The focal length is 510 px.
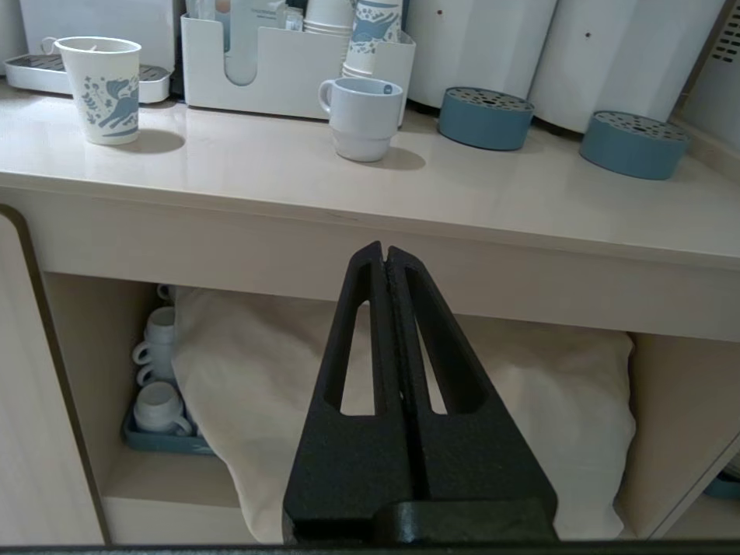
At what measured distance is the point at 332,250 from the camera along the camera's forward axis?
0.476 m

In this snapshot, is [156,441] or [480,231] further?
[156,441]

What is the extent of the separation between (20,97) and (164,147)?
0.728 ft

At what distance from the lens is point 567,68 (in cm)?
72.0

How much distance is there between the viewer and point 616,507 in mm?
825

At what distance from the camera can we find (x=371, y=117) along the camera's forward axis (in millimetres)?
524

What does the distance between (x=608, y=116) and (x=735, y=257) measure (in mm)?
281

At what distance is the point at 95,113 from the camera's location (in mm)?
472

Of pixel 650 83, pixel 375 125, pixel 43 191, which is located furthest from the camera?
pixel 650 83

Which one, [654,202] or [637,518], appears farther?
[637,518]

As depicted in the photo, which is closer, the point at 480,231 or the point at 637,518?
the point at 480,231

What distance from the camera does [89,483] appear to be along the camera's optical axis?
0.648 m

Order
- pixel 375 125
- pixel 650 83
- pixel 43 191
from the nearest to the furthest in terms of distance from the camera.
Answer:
pixel 43 191
pixel 375 125
pixel 650 83

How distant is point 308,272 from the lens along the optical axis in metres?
0.491

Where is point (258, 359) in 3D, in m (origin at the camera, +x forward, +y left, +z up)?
(0.729, 0.163, -0.118)

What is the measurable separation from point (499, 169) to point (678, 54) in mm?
310

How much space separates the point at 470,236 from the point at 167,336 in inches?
19.83

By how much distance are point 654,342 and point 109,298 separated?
794mm

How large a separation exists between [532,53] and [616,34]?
0.338 ft

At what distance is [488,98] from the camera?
2.291 feet

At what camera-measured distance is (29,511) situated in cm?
67.8

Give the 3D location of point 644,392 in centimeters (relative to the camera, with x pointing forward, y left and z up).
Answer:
(81.0, -42.4, -17.9)

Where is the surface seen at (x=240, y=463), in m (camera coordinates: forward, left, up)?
(0.711, 0.185, -0.265)
